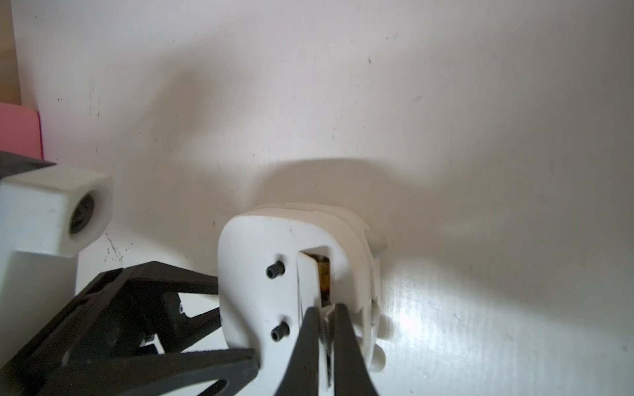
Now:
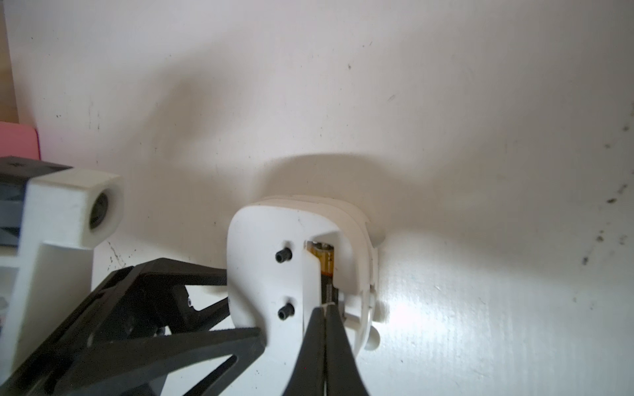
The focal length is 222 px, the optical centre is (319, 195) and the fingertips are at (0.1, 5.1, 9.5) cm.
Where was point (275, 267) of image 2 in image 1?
[267, 283]
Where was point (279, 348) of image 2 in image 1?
[273, 372]
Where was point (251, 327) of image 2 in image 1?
[244, 348]
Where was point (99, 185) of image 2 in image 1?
[82, 187]
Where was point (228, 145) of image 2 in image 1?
[231, 141]
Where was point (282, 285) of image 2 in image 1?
[276, 303]
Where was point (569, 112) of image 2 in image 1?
out of view
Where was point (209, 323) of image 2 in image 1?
[202, 332]
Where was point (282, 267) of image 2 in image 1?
[274, 283]
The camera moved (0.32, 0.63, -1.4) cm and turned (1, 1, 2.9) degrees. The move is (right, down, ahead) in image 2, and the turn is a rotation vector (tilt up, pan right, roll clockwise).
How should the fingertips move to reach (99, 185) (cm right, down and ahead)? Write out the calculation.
In image 1: (82, 187)
Lens distortion: small
With the camera's turn undone = (82, 187) rotated by (-1, -1, -2.9) degrees = (74, 203)
Parallax in x = 74 - 99 = -25 px
Pixels from centre = 74 - 319 = -245 px
Depth = (focal length * move right - pixels from centre * move ahead) / parallax = (222 * 0.32 - (-245) * (-1.4)) / (-25) = (71.04 - 343) / (-25) = -271.96 / (-25) = 10.9 cm
Right of the camera = (x - centre x) * depth / focal length = (99 - 319) * 10.9 / 222 = -10.8 cm
Down from the camera = (y - centre y) * depth / focal length = (185 - 195) * 10.9 / 222 = -0.5 cm
From the fingertips = (right, down, depth) - fingertips = (-10.8, -0.5, 10.9) - (0.1, 5.1, 9.5) = (-10.9, -5.6, 1.4) cm
Between the fingers? no
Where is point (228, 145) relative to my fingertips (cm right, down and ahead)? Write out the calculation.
In image 1: (231, 141)
Lens distortion: small
With the camera's turn undone = (231, 141) rotated by (-1, -1, -2.9) degrees = (224, 149)
Parallax in x = 224 - 228 = -4 px, too small to triangulate
Depth ~ 17.6 cm
Right of the camera ~ -7.3 cm
Down from the camera ~ -3.7 cm
From the fingertips = (right, down, depth) - fingertips = (-7.3, -3.7, 17.6) - (0.1, 5.1, 9.5) = (-7.4, -8.8, 8.1) cm
Between the fingers? no
